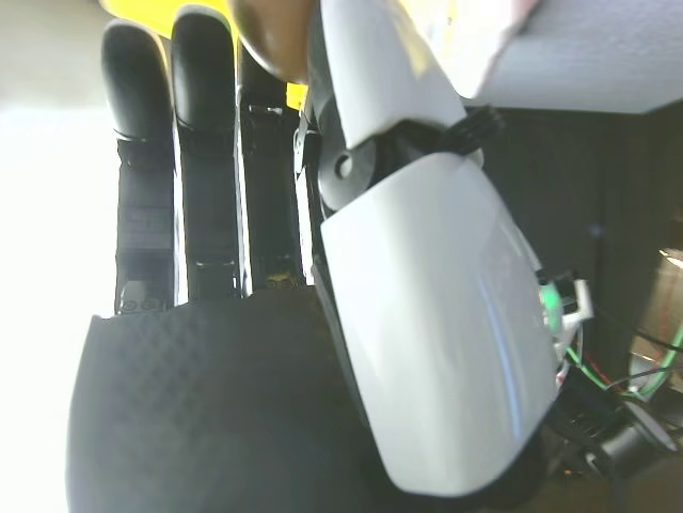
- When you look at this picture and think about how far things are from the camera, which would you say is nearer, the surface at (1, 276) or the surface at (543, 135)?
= surface at (1, 276)
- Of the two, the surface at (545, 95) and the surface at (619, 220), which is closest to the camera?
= surface at (545, 95)
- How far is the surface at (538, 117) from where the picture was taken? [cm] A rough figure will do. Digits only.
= 68
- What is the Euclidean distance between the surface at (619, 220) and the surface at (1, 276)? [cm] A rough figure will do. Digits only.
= 106
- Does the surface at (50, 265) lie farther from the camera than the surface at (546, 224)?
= No
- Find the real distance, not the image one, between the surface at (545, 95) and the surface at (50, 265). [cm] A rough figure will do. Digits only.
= 66
